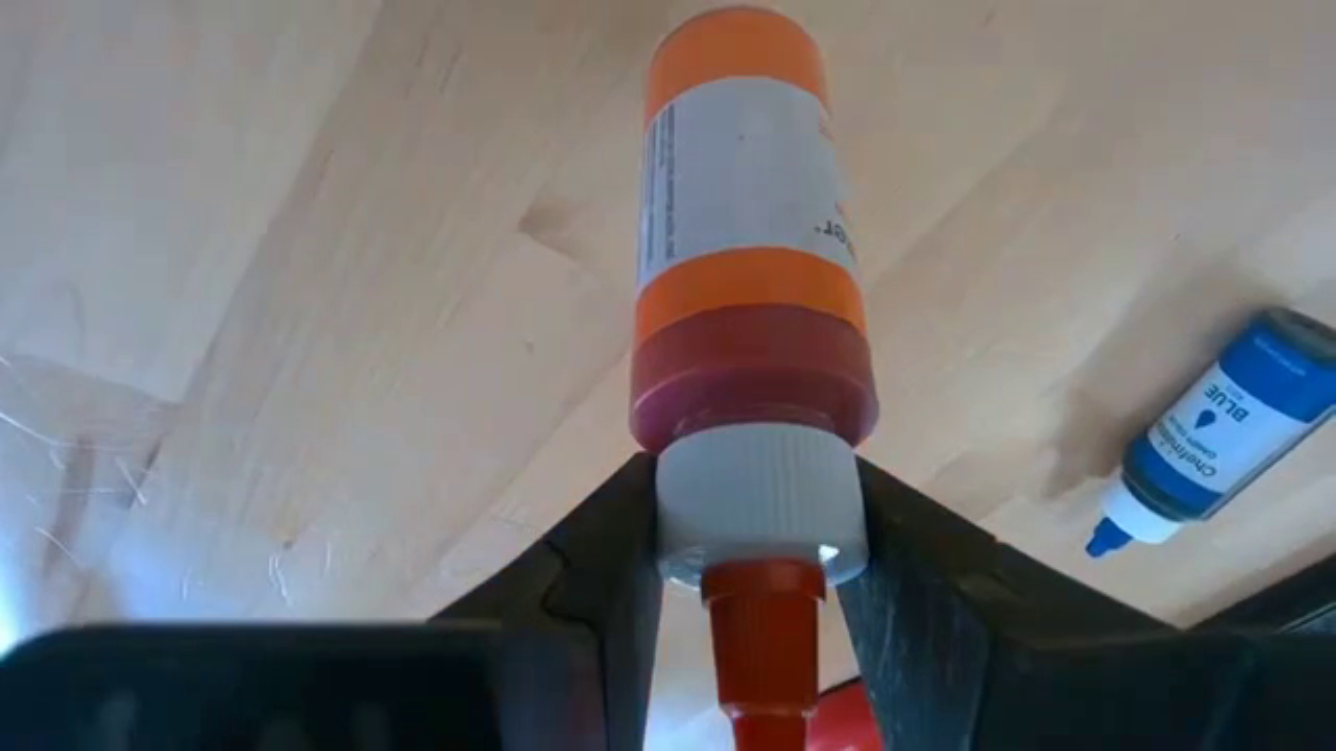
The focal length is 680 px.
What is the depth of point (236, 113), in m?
0.139
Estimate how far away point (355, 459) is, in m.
0.208
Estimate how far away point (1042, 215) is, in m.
0.191
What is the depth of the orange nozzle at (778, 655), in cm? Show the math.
Real size ≈ 1.2 cm
Endpoints: (714, 655), (815, 655)
Size in pixels = 815 - 714 = 101 px
Distance = focal length · real size / size in pixels = 680 · 1.2 / 101 = 8.1 cm
